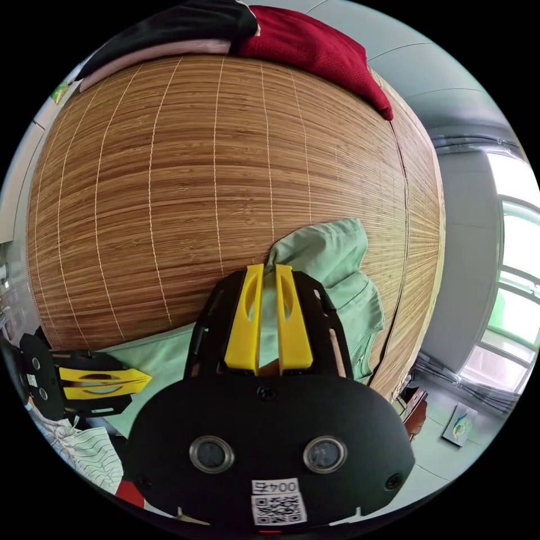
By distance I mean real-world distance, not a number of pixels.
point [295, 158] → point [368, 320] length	29 centimetres
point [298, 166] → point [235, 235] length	11 centimetres
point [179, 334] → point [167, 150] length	18 centimetres
